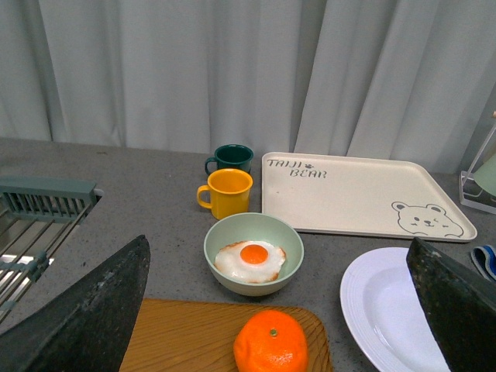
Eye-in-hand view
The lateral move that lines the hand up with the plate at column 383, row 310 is 16.8 cm right.
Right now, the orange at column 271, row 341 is 23.0 cm from the gripper tips.
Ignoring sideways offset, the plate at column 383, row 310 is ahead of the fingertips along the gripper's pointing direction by 19.0 cm.
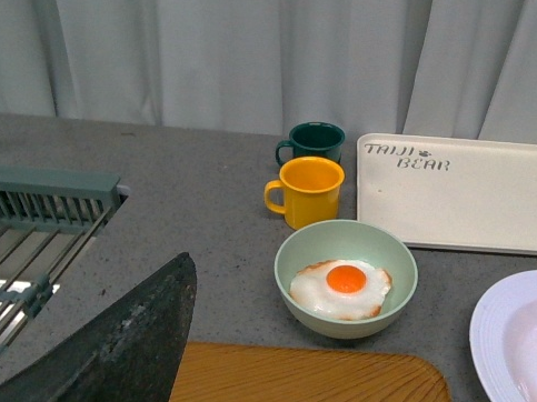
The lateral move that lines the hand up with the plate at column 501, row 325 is 14.5 cm right.
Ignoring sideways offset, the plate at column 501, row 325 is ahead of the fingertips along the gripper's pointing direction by 20.9 cm.
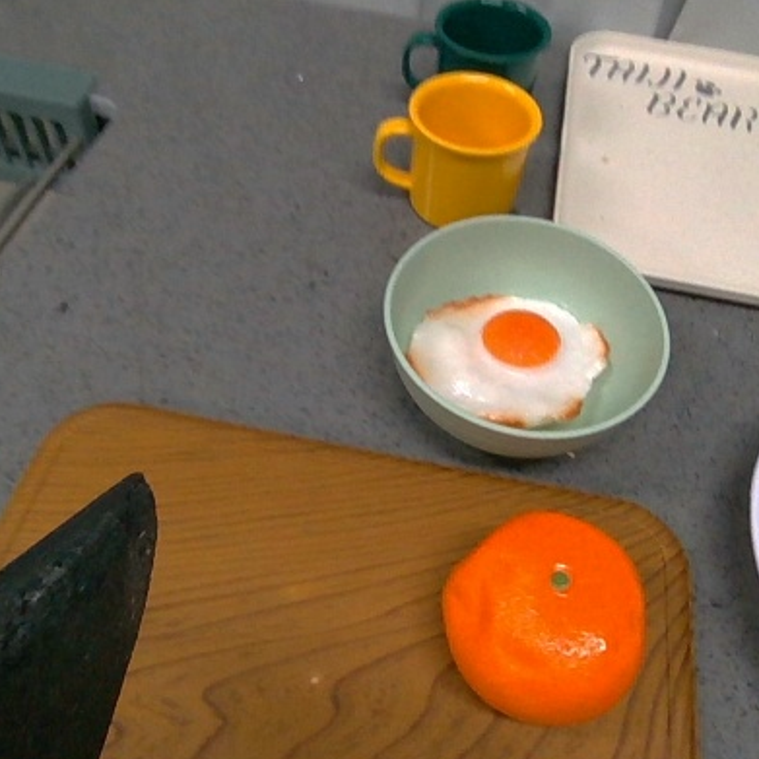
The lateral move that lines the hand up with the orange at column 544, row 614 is 3.9 cm right.
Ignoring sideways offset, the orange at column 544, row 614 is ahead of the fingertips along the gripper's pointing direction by 10.8 cm.
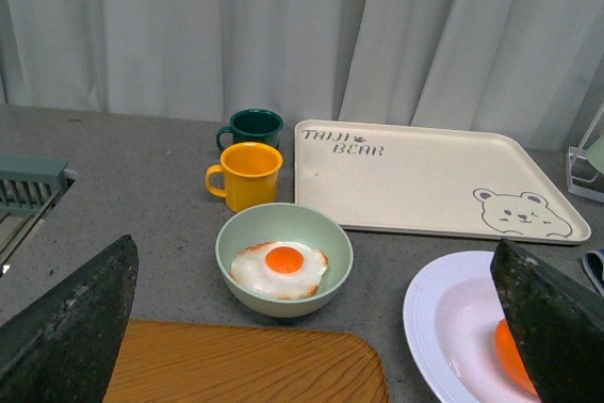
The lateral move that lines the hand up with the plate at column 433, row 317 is 14.0 cm right.
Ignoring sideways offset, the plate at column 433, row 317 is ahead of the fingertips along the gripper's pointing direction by 19.5 cm.
